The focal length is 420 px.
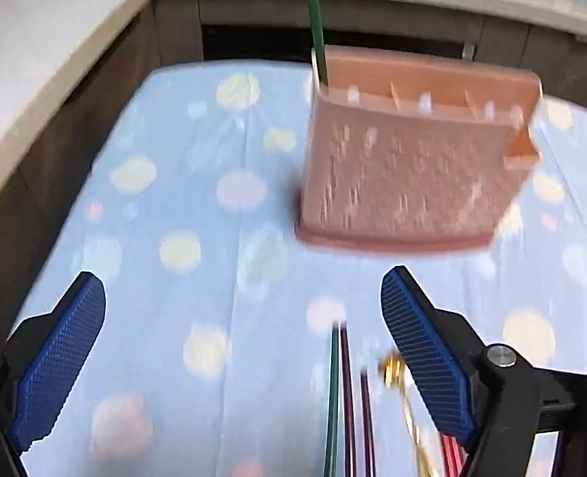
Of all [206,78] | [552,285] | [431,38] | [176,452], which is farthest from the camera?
[431,38]

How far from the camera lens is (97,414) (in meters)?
0.24

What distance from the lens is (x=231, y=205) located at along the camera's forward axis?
36.5 centimetres

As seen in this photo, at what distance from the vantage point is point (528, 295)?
1.074ft

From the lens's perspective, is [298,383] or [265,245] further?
[265,245]

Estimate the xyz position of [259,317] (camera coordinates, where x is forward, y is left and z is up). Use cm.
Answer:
(30.2, 2.4, -5.8)

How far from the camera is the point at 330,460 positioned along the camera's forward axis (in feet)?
0.80

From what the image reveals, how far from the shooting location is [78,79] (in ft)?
1.45

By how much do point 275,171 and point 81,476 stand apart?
310 millimetres

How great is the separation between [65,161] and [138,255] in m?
0.25

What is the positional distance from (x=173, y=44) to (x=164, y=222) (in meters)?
0.59

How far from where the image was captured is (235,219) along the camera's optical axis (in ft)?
1.17

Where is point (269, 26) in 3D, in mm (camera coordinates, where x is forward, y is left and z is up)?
(747, 42, 414)

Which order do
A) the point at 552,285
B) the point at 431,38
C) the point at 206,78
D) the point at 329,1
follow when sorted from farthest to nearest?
1. the point at 431,38
2. the point at 329,1
3. the point at 206,78
4. the point at 552,285

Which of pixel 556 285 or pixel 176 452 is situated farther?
pixel 556 285

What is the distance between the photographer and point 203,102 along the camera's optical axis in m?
0.45

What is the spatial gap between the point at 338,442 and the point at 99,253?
23.4cm

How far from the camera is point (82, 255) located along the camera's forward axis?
0.32 metres

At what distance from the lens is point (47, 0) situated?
541mm

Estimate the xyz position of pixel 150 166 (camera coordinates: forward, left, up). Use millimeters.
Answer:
(386, 139, 68)

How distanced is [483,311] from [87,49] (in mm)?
536

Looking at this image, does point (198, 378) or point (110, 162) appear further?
point (110, 162)

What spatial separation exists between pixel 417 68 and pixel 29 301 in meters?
0.35
